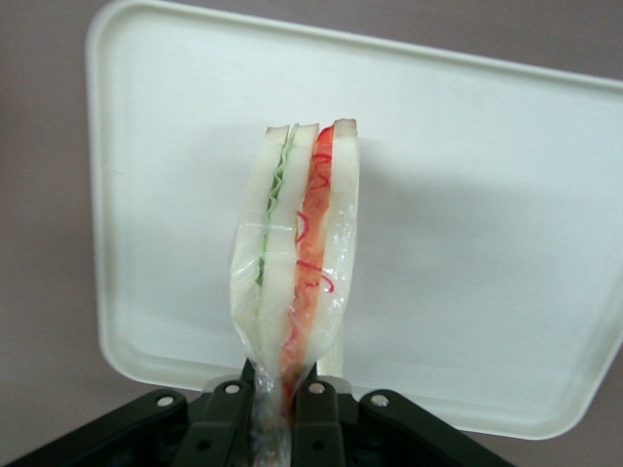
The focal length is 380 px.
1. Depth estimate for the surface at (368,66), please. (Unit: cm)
22.5 centimetres
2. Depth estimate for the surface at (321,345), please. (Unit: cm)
12.5 centimetres
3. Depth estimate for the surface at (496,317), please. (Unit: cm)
27.9 centimetres
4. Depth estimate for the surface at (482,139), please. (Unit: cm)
23.6 centimetres
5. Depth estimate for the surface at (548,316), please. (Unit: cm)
27.7 centimetres
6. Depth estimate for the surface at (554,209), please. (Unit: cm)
25.0 centimetres
